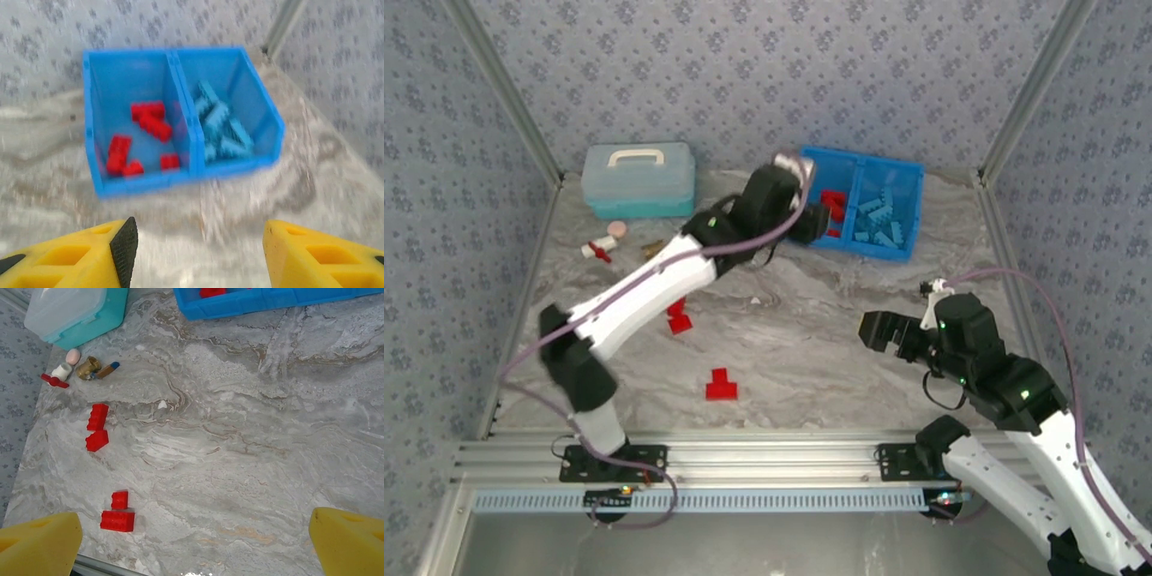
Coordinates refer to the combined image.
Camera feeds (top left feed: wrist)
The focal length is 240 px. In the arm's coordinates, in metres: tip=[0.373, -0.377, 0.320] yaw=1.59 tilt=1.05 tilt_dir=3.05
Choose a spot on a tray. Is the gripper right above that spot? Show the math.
Tray: at (150, 183)
Spot straight below the gripper: (159, 283)
Offset right in the picture ≈ -0.029 m
Offset up in the picture ≈ 0.127 m
Picture right, in the arm's axes = (cos(yaw), sin(yaw)) = (cos(1.59), sin(1.59)) = (-0.019, 1.000)
Picture up, in the arm's axes = (-sin(yaw), cos(yaw)) = (-1.000, -0.019)
Move = offset right × picture right + offset up × picture up = -0.029 × (-0.019, 1.000) + 0.127 × (-1.000, -0.019) = (-0.126, -0.031) m
Target = tip + move = (0.373, -0.377) + (-0.126, -0.031) = (0.247, -0.408) m
Distance to move = √((-0.126)² + (-0.031)²) = 0.130 m
Lined up (within 0.02 m)? 0.130 ≥ 0.02, so no
